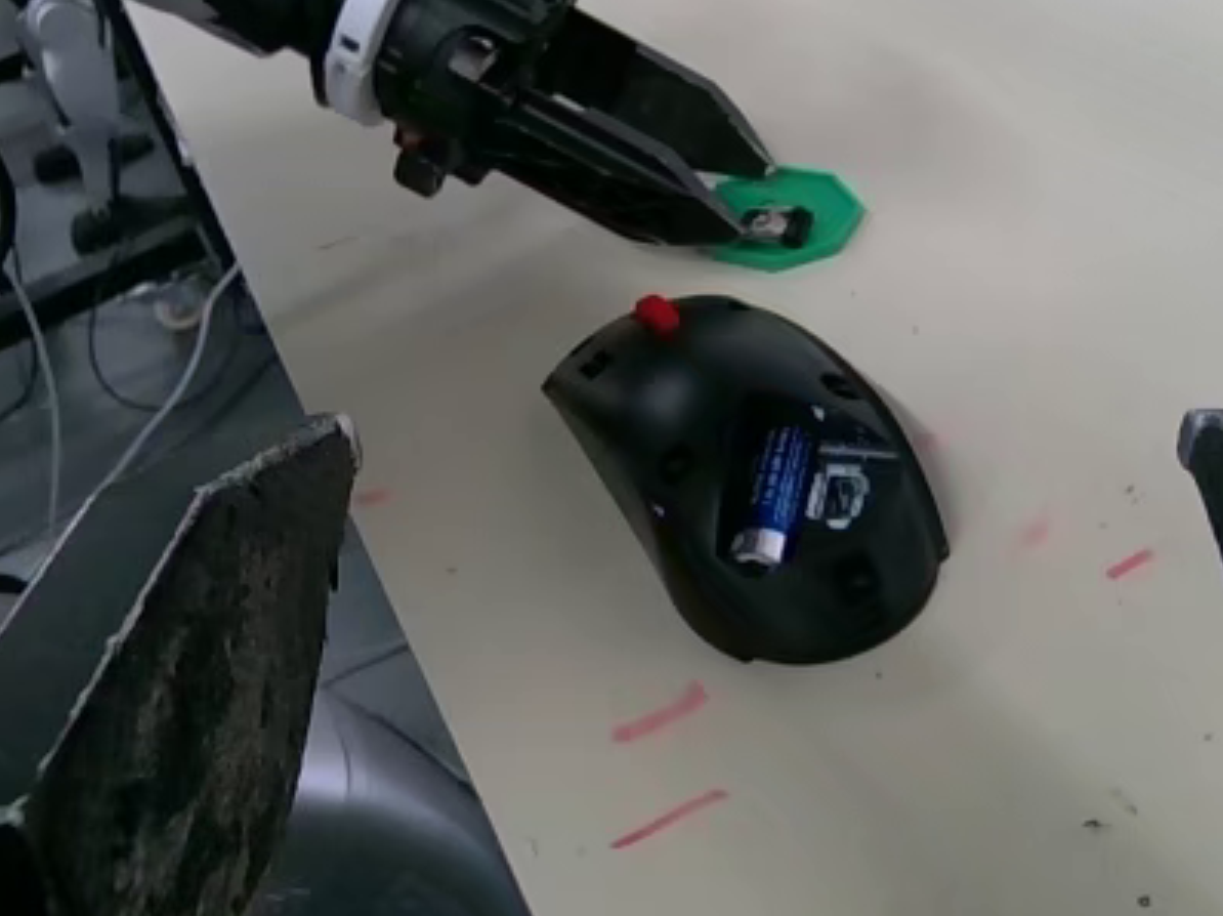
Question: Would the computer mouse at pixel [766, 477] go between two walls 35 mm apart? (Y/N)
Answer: N

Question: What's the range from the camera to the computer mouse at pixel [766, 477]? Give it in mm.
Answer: 243 mm

